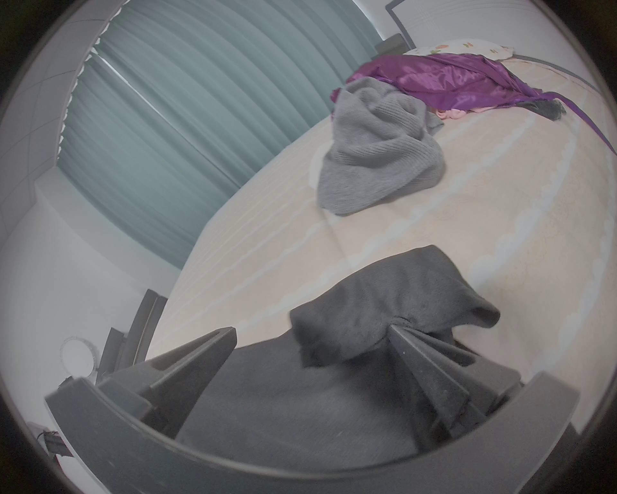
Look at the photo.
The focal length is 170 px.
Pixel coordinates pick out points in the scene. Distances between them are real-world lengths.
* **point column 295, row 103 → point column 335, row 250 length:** 1.346 meters
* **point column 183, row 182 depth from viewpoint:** 1.264 meters
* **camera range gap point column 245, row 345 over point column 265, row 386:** 0.055 meters
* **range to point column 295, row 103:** 0.996 meters
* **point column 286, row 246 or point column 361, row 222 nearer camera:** Point column 361, row 222
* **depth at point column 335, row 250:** 0.181 meters
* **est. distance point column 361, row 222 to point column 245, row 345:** 0.198 meters
